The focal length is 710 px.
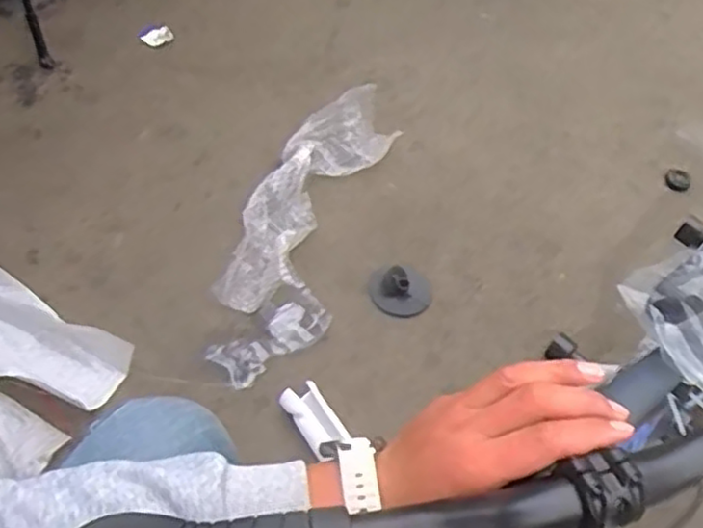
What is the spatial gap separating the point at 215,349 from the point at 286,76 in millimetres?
682

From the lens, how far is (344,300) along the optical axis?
1.16m

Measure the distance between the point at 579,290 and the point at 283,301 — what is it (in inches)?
20.43

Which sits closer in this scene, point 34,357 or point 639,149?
point 34,357

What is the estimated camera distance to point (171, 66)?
1.45 m

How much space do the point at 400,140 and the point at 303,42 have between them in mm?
372

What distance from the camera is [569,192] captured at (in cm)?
134.7

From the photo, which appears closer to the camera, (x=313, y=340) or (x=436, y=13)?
(x=313, y=340)

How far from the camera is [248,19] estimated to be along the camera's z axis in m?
1.59

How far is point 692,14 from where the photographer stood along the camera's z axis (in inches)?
66.97

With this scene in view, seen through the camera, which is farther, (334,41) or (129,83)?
(334,41)

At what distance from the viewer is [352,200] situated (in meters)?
1.28

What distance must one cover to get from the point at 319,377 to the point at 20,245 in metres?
0.56

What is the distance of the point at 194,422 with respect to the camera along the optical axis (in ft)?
1.77

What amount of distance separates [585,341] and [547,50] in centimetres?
77.1

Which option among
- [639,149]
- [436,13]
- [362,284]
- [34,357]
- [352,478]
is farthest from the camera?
[436,13]

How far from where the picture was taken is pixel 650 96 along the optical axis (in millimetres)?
1578

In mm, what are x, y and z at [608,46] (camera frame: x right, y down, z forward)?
(598, -506, 1644)

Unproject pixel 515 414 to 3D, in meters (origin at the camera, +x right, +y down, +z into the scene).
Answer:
(0.099, 0.090, 0.424)

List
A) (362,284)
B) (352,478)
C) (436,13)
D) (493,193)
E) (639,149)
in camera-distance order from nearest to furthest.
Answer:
(352,478) → (362,284) → (493,193) → (639,149) → (436,13)

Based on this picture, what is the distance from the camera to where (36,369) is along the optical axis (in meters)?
1.03

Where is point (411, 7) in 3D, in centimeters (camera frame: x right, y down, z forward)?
(14.0, -59.6, 164.0)

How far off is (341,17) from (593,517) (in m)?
1.38
